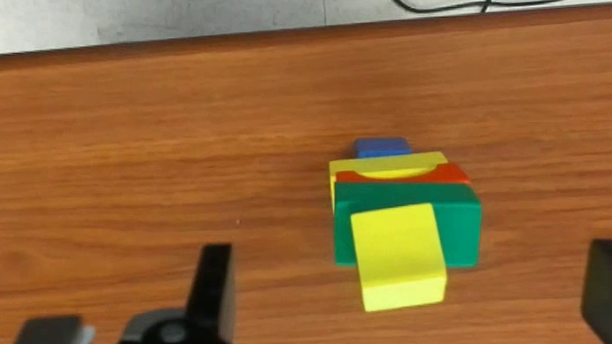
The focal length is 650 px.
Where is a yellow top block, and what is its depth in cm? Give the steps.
Pixel: (403, 275)
Opposite edges: (392, 208), (407, 306)
Size in the image = sqrt((407 - 392)**2 + (306 - 208)**2) = 99 px
Real size ~ 3.3 cm
Depth = focal length * real size / size in the image = 650 * 3.3 / 99 = 21.7 cm
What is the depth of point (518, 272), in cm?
38.7
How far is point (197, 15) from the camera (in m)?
1.05
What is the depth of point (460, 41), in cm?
35.0
